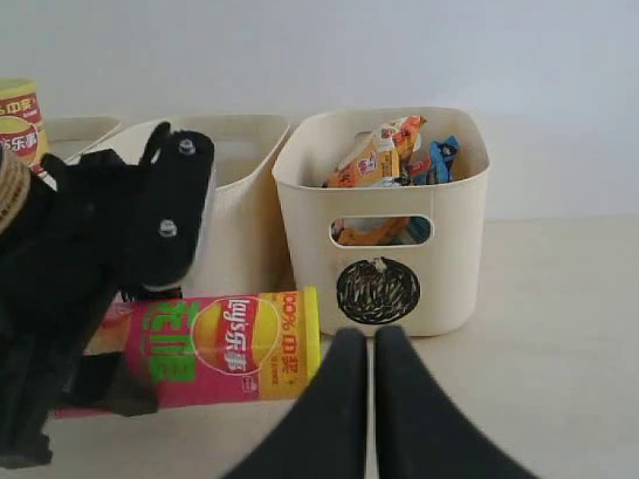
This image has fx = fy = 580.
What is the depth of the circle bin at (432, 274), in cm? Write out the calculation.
Actual size ~ 15.8 cm
Opposite edges: (284, 221), (482, 221)
Apparent size = 482 - 284 = 198 px
Depth = focal length * actual size / apparent size = 580 * 15.8 / 198 = 46.3 cm
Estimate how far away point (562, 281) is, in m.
0.56
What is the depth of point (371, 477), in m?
0.10
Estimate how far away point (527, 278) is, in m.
0.57
